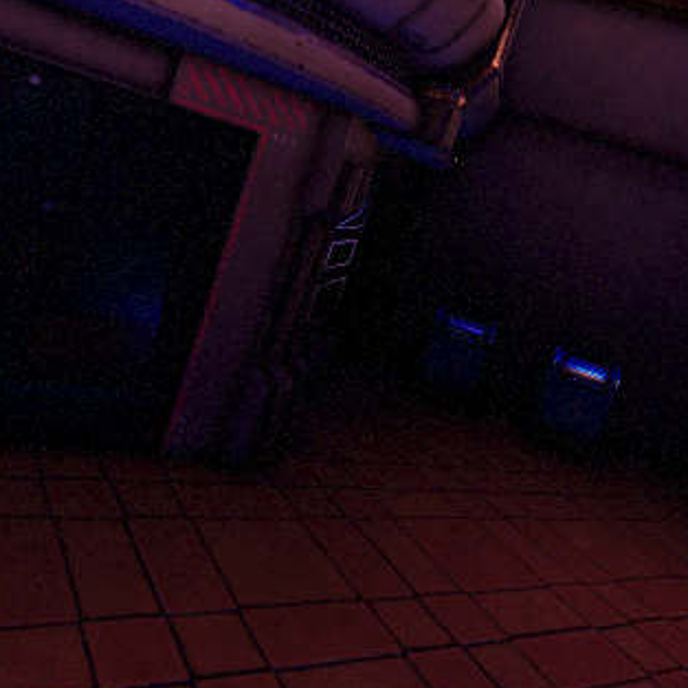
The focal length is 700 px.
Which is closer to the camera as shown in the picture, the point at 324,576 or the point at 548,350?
the point at 324,576

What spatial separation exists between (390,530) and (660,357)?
6171 mm

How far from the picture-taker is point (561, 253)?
1021cm

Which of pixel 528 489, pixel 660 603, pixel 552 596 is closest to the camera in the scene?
pixel 552 596

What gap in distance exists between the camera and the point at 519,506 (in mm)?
7120

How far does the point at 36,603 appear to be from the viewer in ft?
12.3

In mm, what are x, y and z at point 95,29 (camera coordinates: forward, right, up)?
(4188, -1591, 2015)

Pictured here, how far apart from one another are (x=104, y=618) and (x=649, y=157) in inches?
357

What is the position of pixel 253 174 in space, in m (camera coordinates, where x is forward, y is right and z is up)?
(5.05, -0.67, 1.27)

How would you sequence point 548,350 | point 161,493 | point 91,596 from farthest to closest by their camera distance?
point 548,350 → point 161,493 → point 91,596

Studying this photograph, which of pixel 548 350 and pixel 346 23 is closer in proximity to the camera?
pixel 346 23

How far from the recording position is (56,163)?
4421 millimetres

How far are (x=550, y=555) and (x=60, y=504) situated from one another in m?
3.98

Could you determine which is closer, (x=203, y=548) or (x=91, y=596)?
(x=91, y=596)

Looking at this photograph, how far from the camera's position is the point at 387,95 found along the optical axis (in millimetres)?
4523

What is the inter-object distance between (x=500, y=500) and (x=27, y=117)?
535 centimetres

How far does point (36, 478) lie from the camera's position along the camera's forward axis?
475 centimetres

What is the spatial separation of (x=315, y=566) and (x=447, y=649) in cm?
94

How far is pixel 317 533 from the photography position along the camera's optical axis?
5.34 meters

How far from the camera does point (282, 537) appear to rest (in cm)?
512

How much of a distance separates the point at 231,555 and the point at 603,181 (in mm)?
7727

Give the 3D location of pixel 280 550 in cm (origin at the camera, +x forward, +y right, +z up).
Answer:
(496, -43, -131)

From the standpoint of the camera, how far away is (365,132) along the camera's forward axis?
5.63m
